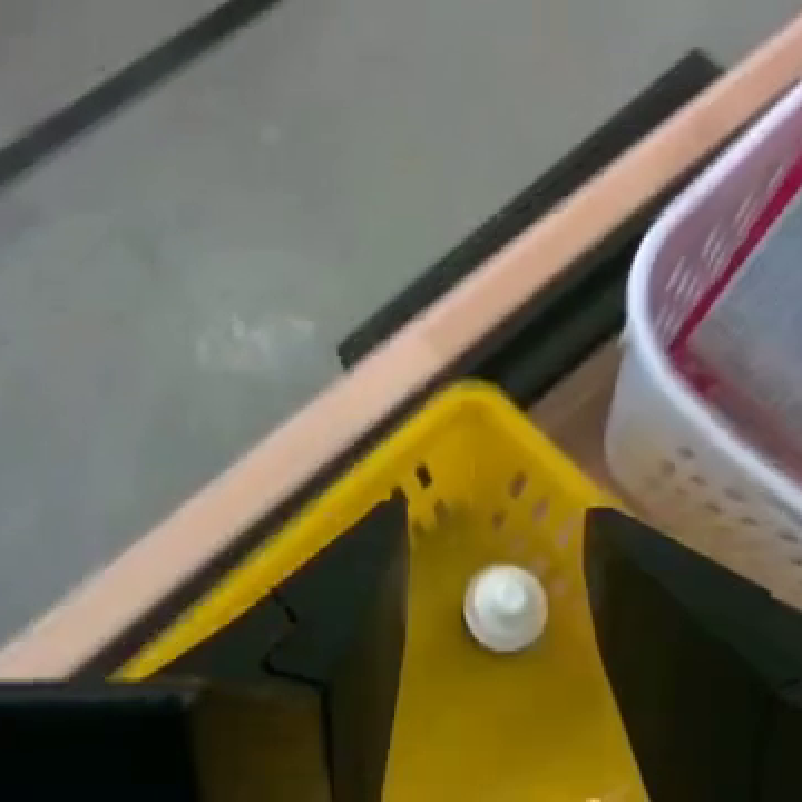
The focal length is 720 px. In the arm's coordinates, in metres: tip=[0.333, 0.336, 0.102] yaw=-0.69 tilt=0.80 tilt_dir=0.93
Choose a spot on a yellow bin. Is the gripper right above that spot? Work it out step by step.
Yellow bin: pixel (506, 731)
Where the gripper would land: (494, 591)
Offset right in the picture ≈ 0.003 m
Offset up in the picture ≈ -0.025 m
Picture right, in the arm's axes = (cos(yaw), sin(yaw)) = (cos(-0.69), sin(-0.69)) = (0.771, -0.637)
Picture up, in the arm's axes = (-sin(yaw), cos(yaw)) = (0.637, 0.771)
Move = offset right × picture right + offset up × picture up = 0.003 × (0.771, -0.637) + (-0.025) × (0.637, 0.771) = (-0.014, -0.021) m
New position = tip + move = (0.333, 0.336) + (-0.014, -0.021) = (0.319, 0.315) m
Length of the move = √((-0.014)² + (-0.021)²) = 0.025 m
Lined up (within 0.02 m)? 0.025 ≥ 0.02, so no
